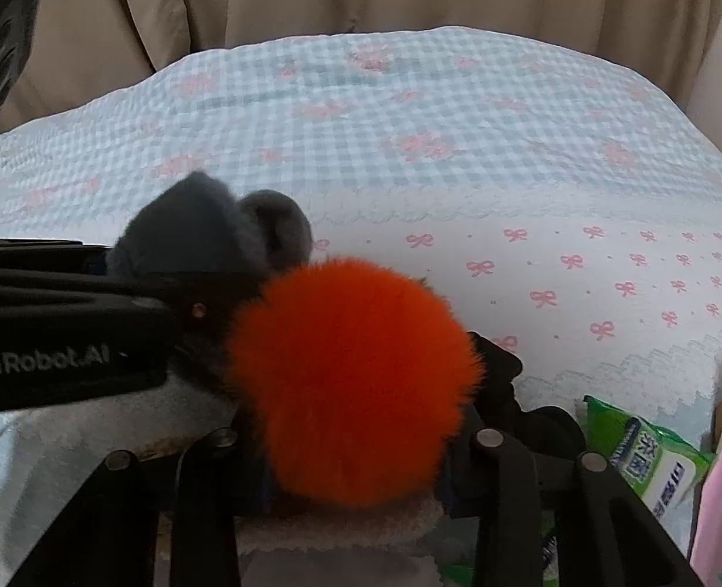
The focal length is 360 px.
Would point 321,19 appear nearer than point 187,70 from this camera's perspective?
No

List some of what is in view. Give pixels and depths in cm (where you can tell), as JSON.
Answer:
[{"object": "green wipes pack", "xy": [651, 458]}, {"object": "fluffy orange plush ball", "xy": [352, 382], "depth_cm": 7.3}]

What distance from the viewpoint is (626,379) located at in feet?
0.452

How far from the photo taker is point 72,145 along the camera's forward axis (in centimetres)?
29.8

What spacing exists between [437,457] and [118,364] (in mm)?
73

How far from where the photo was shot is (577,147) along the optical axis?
254 millimetres

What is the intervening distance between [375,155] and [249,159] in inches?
3.69

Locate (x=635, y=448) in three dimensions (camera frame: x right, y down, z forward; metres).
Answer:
(0.097, 0.056, 0.091)

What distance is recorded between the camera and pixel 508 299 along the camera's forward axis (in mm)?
168

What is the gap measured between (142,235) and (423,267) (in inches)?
5.26

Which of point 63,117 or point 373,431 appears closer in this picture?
point 373,431

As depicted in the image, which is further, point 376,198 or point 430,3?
point 430,3

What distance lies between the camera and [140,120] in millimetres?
301

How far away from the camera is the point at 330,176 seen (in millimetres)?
230

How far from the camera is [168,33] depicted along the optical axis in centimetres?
39.0

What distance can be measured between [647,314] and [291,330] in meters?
0.196

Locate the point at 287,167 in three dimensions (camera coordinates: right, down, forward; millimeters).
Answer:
(-51, -88, 238)

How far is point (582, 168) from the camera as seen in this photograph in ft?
0.776
